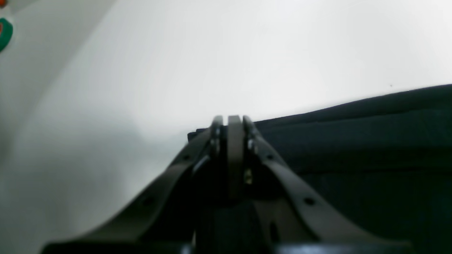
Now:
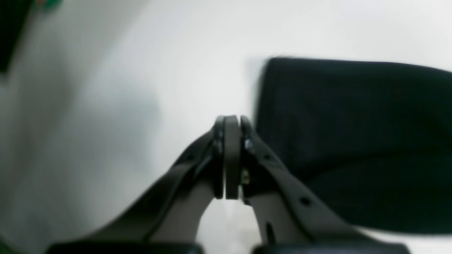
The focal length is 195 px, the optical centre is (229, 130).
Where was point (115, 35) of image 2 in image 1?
[71, 50]
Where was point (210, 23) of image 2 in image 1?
[171, 32]
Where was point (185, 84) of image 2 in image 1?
[151, 90]
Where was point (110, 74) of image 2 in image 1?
[67, 89]
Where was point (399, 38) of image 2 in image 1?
[333, 32]
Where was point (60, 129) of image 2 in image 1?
[8, 156]
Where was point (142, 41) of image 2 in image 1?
[102, 53]
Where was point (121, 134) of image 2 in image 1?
[84, 150]
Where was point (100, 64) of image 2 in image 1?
[55, 80]
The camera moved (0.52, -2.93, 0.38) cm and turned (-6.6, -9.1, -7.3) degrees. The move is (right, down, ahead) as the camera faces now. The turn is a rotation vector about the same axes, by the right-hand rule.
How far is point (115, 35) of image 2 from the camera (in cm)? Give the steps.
Same point in image 1: (71, 50)
Lens distortion: small
Without the rotation = (71, 50) rotated by (6.6, 9.1, 7.3) degrees = (121, 15)
Shift in y = 15 - 35 = -20 px
Pixels from centre = 15 - 130 = -115 px
Depth = (focal length · move down - pixels from centre · move ahead) / shift = (195 · (-2.93) - (-115) · 0.38) / (-20) = (-571.35 - (-43.7)) / (-20) = -527.65 / (-20) = 26.4 cm
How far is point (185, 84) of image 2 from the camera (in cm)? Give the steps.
Same point in image 1: (151, 90)
Lens distortion: small
Without the rotation = (151, 90) rotated by (6.6, 9.1, 7.3) degrees = (190, 61)
Shift in y = 61 - 84 = -23 px
Pixels from centre = 61 - 130 = -69 px
Depth = (focal length · move down - pixels from centre · move ahead) / shift = (195 · (-2.93) - (-69) · 0.38) / (-23) = (-571.35 - (-26.22)) / (-23) = -545.13 / (-23) = 23.7 cm
